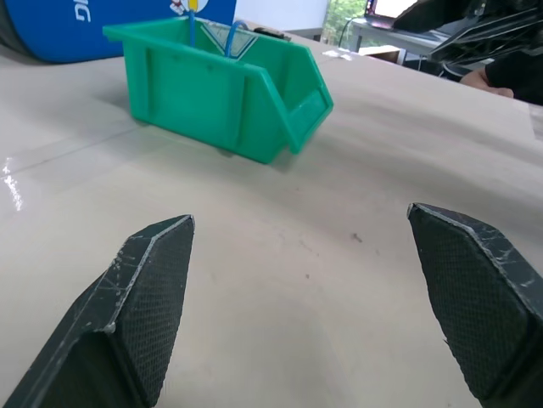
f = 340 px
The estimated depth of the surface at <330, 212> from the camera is 0.24 m.
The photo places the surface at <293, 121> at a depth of 0.26 m.
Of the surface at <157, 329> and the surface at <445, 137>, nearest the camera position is the surface at <157, 329>.
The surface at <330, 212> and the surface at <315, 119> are 0.10 m apart.
